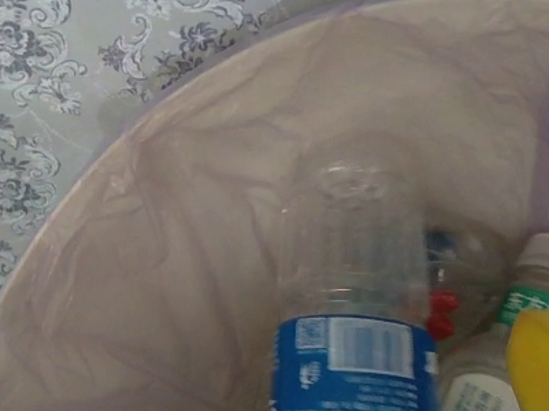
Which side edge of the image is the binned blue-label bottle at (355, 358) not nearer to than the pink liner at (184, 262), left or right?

left

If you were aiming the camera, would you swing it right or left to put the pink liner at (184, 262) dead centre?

left

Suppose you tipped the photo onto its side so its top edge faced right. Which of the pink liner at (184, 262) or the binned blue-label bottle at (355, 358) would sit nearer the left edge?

the binned blue-label bottle

